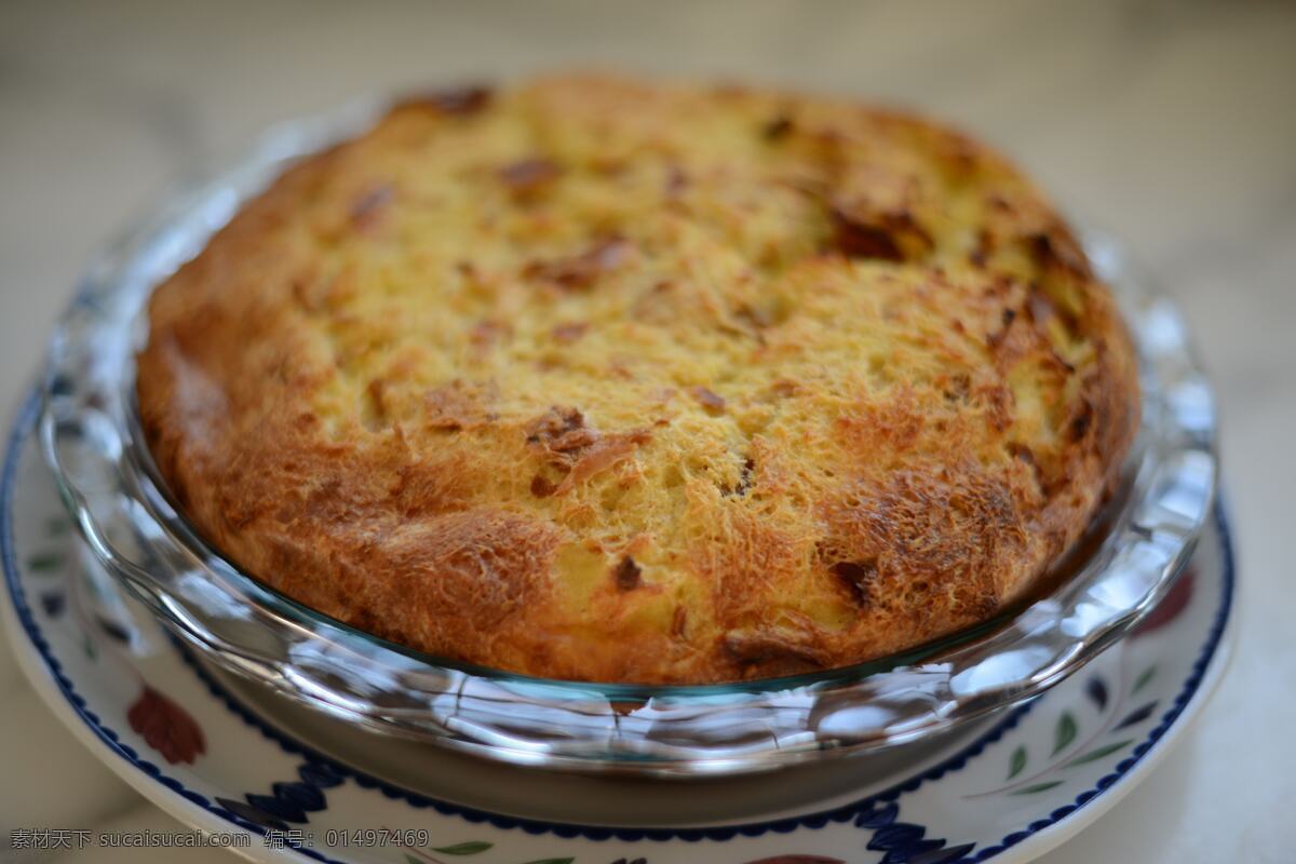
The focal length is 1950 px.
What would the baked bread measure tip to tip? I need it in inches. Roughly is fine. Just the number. 9
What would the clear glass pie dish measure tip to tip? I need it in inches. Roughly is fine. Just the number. 9
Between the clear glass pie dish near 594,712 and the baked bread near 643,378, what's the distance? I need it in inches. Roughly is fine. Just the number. 3
